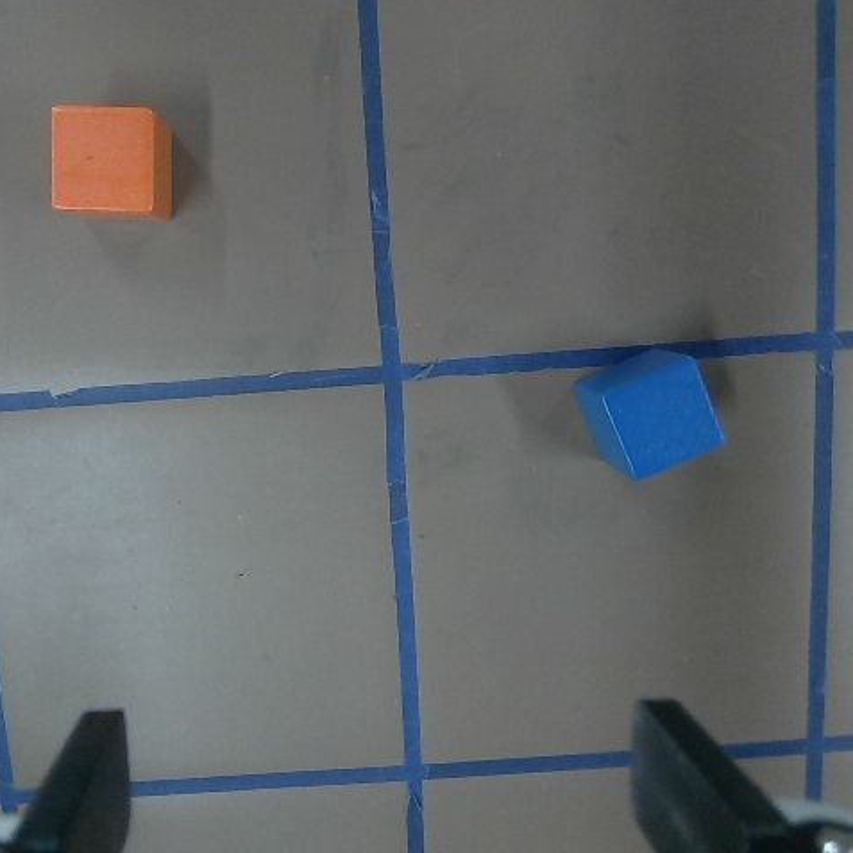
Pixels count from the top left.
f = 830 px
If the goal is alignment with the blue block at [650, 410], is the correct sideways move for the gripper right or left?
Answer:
Right
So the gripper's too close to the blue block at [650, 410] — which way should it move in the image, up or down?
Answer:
Down
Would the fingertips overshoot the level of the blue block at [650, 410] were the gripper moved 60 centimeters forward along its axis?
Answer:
Yes
